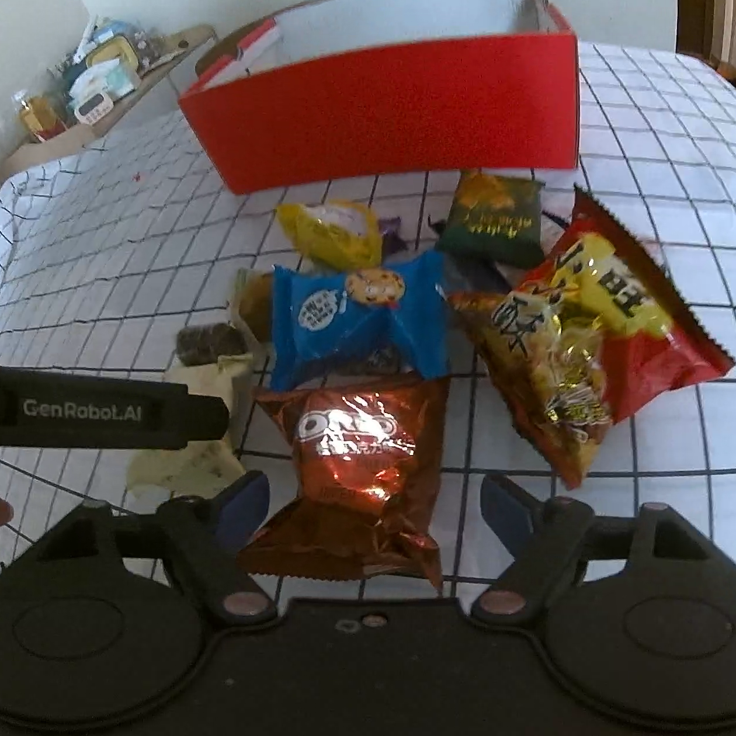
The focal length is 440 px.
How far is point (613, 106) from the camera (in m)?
0.296
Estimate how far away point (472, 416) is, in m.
0.196
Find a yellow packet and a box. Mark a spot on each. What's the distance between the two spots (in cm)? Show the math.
Yellow packet: pixel (337, 233), depth ~ 22.4 cm
Box: pixel (441, 75), depth ~ 21.4 cm
Offset in the image plane ~ 12.0 cm
Depth offset = 22.4 - 21.4 = 1.0 cm
Distance = sqrt(offset in the image plane**2 + depth offset**2) = sqrt(12.0**2 + 1.0**2) = 12.0 cm
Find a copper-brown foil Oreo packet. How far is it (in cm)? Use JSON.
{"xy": [367, 444], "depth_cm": 15.2}
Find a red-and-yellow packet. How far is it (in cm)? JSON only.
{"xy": [597, 333], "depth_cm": 14.7}
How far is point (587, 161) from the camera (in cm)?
26.4
